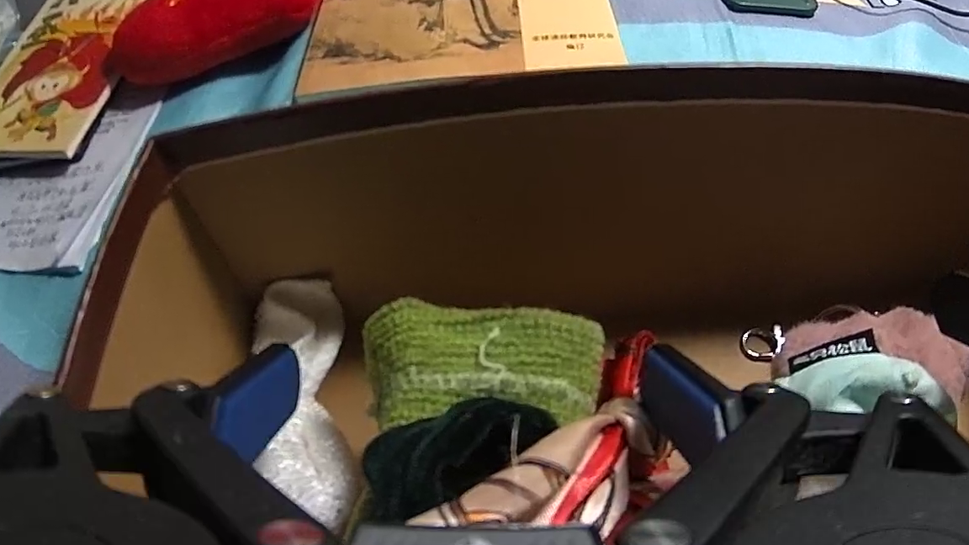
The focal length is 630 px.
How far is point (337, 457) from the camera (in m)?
0.166
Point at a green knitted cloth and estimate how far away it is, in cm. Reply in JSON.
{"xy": [432, 357], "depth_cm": 14.4}
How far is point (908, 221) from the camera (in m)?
0.189
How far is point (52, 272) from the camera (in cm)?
28.3
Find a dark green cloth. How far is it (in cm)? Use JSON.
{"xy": [418, 464], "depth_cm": 11.1}
